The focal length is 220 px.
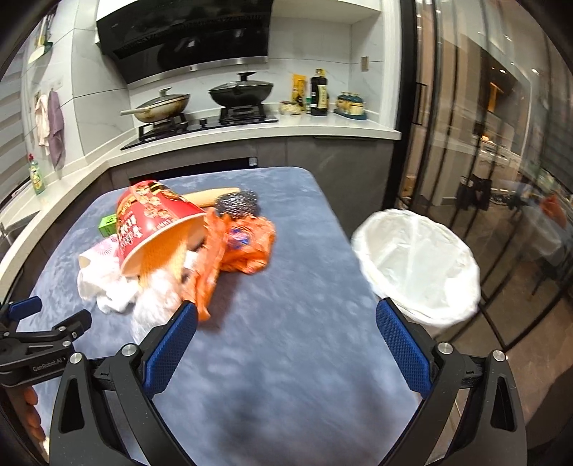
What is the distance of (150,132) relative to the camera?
886 millimetres

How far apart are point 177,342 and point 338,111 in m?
1.359

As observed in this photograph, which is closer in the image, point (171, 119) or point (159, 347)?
point (159, 347)

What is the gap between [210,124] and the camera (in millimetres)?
882

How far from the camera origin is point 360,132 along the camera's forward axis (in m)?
0.829

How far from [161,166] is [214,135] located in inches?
10.51

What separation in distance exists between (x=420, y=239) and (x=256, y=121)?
0.777m

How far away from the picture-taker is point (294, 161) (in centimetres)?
88.5

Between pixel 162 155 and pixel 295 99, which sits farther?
pixel 295 99

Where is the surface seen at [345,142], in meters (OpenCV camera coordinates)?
(0.244, -0.417, 0.858)

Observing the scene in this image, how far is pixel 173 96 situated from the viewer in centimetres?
80.1

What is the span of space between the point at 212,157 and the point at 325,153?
0.464 m

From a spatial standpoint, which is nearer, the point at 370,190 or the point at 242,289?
the point at 242,289

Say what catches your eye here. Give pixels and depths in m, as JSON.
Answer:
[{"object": "orange wrapper", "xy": [247, 247], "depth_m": 0.304}, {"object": "noodle cup", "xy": [157, 222], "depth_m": 0.254}, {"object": "white bag", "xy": [415, 265], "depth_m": 0.456}]

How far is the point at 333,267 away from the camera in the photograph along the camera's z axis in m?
0.314

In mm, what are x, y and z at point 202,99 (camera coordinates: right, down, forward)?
(-521, -863, 1087)

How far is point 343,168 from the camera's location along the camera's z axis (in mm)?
935

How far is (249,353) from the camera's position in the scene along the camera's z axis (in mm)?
213
